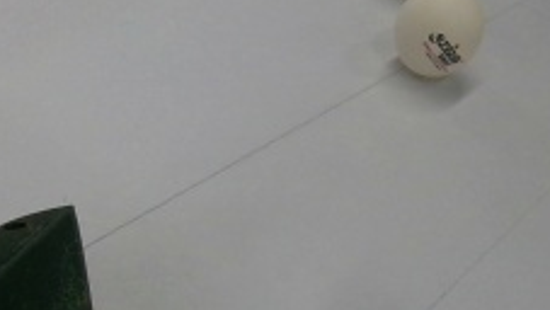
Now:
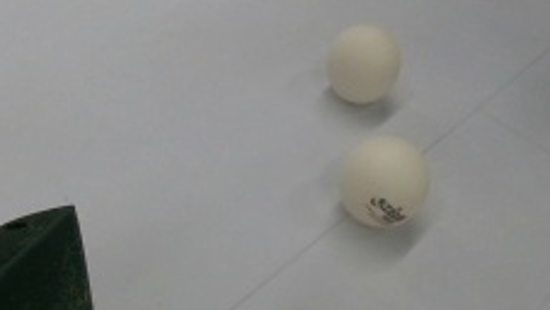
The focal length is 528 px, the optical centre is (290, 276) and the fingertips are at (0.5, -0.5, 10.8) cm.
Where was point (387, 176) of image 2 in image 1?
[446, 14]
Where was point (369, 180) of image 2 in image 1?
[428, 18]
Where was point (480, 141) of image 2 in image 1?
[524, 27]
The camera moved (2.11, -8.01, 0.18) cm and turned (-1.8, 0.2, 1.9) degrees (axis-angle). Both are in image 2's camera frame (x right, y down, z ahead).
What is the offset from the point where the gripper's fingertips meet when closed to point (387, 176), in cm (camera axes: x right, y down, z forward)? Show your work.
In image 1: (446, 14)
Lens distortion: small
With the camera's turn undone = (446, 14) rotated by (1.8, -0.2, -1.9) degrees = (437, -12)
Disparity in y = -12 - 176 = -188 px
Pixels from centre = -12 - 276 = -288 px
Depth = (focal length * move down - pixels from centre * move ahead) / disparity = (528 * (-8.01) - (-288) * 0.18) / (-188) = (-4229.28 - (-51.84)) / (-188) = -4177.44 / (-188) = 22.2 cm
Right of the camera = (x - centre x) * depth / focal length = (387 - 290) * 22.2 / 528 = 4.1 cm
Down from the camera = (y - centre y) * depth / focal length = (176 - 276) * 22.2 / 528 = -4.2 cm
Offset = (right, down, depth) - fingertips = (4.1, -4.2, 22.2) - (0.5, -0.5, 10.8) = (3.6, -3.7, 11.4) cm
Between the fingers? no
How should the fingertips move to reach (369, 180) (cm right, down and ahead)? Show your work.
In image 1: (428, 18)
Lens distortion: small
With the camera's turn undone = (428, 18) rotated by (1.8, -0.2, -1.9) degrees = (419, -7)
Disparity in y = -7 - 180 = -187 px
Pixels from centre = -7 - 276 = -283 px
Depth = (focal length * move down - pixels from centre * move ahead) / disparity = (528 * (-8.01) - (-283) * 0.18) / (-187) = (-4229.28 - (-50.94)) / (-187) = -4178.34 / (-187) = 22.3 cm
Right of the camera = (x - centre x) * depth / focal length = (369 - 290) * 22.3 / 528 = 3.3 cm
Down from the camera = (y - centre y) * depth / focal length = (180 - 276) * 22.3 / 528 = -4.1 cm
Offset = (right, down, depth) - fingertips = (3.3, -4.1, 22.3) - (0.5, -0.5, 10.8) = (2.8, -3.6, 11.5) cm
Between the fingers? no
